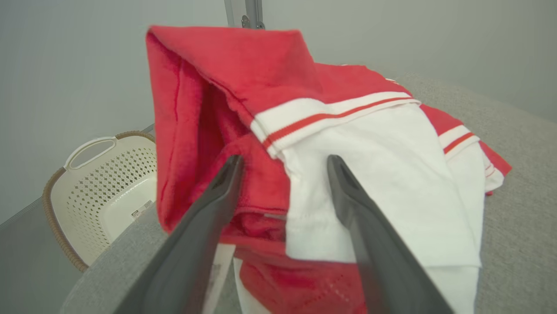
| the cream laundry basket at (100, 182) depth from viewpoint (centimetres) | 50.6 |
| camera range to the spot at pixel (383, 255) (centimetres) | 6.3 |
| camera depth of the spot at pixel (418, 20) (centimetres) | 46.2 |
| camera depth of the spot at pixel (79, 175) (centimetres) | 46.6 |
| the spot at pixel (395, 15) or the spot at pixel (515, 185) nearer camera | spot at pixel (515, 185) |
